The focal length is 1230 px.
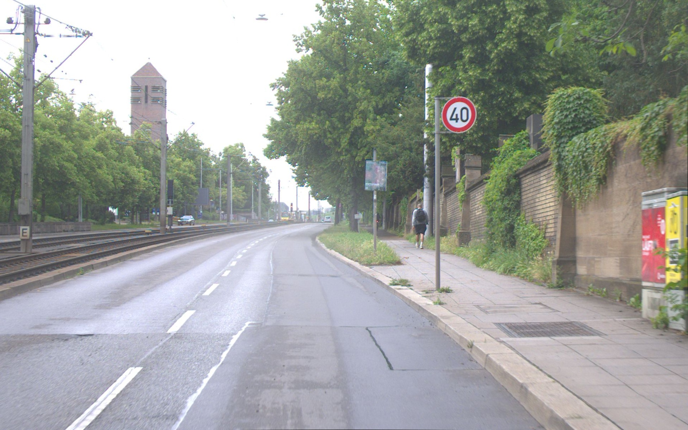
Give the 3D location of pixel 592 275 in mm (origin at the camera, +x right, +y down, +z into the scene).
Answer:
(4035, 1034, 19783)

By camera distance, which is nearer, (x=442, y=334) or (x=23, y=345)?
(x=23, y=345)

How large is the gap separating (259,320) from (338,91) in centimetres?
6322

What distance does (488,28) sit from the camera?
135 feet

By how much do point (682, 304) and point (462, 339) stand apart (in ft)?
7.79

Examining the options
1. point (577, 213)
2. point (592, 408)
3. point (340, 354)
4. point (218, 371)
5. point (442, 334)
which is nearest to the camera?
point (592, 408)

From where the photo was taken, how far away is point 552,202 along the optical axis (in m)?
23.9

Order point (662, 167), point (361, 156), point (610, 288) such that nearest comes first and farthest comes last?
point (662, 167) < point (610, 288) < point (361, 156)

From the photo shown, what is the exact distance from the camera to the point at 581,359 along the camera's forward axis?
34.7 feet

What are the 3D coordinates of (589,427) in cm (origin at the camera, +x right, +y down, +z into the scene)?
(151, 131, 746)

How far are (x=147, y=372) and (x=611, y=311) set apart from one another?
6.62 m

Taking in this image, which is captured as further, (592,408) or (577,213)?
(577,213)

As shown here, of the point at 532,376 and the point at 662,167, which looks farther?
the point at 662,167

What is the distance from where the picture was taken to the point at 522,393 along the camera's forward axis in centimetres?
940

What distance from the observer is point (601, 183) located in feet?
60.8

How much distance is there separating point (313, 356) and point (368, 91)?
6695 centimetres

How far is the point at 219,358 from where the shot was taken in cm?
1176

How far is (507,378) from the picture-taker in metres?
10.2

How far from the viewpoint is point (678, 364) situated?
10013mm

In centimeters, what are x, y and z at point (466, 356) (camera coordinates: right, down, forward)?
(121, 139, 1182)

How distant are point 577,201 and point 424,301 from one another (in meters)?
4.03

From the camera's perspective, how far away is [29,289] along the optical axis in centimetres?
2026

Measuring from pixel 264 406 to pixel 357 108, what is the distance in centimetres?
7060
